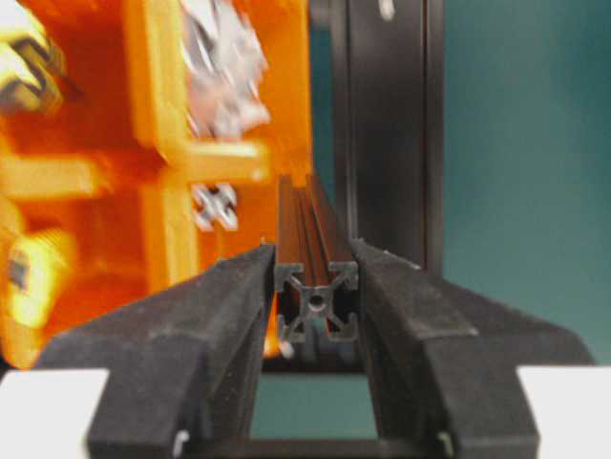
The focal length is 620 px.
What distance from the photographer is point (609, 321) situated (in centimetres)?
51.2

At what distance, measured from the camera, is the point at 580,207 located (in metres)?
0.502

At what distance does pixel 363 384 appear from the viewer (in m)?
0.514

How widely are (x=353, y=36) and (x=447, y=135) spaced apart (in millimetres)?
112

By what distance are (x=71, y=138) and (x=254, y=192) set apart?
0.141 metres

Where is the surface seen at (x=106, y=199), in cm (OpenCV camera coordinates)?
(-15.5, -3.1, 49.3)

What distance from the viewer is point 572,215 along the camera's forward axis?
1.652 ft

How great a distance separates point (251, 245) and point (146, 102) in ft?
0.610

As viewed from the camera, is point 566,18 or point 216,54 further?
point 566,18

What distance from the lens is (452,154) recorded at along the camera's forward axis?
0.505m

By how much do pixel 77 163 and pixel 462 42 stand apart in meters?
0.317

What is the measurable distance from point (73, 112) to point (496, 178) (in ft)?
1.097

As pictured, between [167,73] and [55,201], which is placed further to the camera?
[55,201]

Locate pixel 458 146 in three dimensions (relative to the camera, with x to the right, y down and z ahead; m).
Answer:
(0.128, -0.075, 0.505)

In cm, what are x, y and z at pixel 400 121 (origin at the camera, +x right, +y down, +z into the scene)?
(7.4, -8.7, 46.5)

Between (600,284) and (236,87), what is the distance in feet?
1.130

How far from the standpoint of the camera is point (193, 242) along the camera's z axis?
32.9 cm

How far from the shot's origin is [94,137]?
1.553ft

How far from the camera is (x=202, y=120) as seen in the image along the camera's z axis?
342 millimetres

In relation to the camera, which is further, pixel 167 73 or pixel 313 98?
pixel 313 98

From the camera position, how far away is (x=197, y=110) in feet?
1.106
